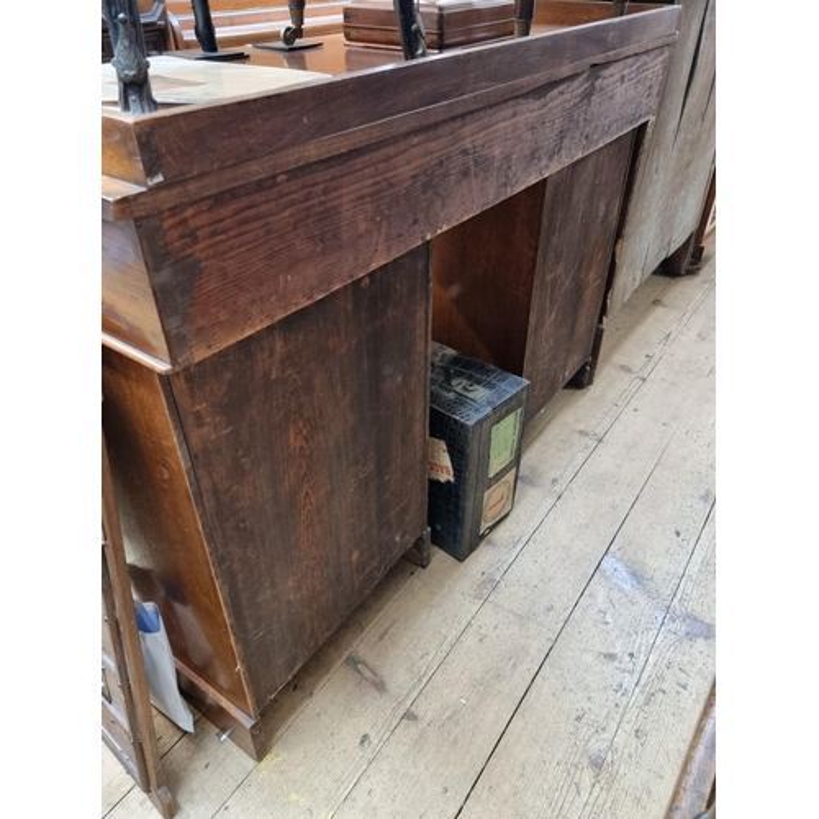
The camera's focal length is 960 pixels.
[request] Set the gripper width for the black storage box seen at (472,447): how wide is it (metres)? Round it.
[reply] around 0.2 meters
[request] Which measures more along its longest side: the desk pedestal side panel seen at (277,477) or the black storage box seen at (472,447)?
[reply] the desk pedestal side panel
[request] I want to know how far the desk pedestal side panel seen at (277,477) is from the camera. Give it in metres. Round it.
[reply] around 1.4 meters
